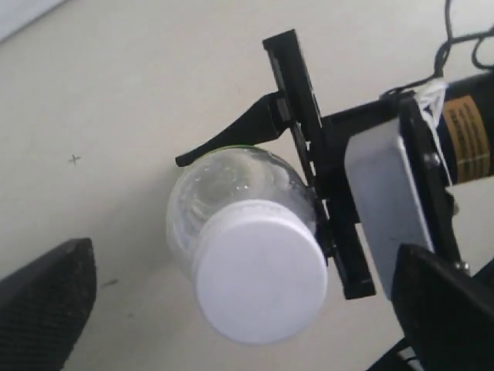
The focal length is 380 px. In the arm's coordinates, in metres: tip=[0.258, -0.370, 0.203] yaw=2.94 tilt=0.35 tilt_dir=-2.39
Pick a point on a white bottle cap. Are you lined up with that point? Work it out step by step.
White bottle cap: pixel (259, 280)
Where the gripper would land: (250, 269)
Offset right in the picture ≈ -0.002 m
Offset up in the picture ≈ 0.003 m
Picture right, in the arm's axes = (cos(yaw), sin(yaw)) = (cos(2.94), sin(2.94)) = (-0.980, 0.200)
Picture up, in the arm's axes = (-sin(yaw), cos(yaw)) = (-0.200, -0.980)
Move = offset right * picture right + offset up * picture up = -0.002 * (-0.980, 0.200) + 0.003 * (-0.200, -0.980) = (0.001, -0.003) m
New position = tip + move = (0.258, -0.370) + (0.001, -0.003) = (0.259, -0.373) m
Length of the move = sqrt(0.001^2 + (-0.003)^2) = 0.003 m
Lined up (within 0.02 m)? 0.003 < 0.02, so yes
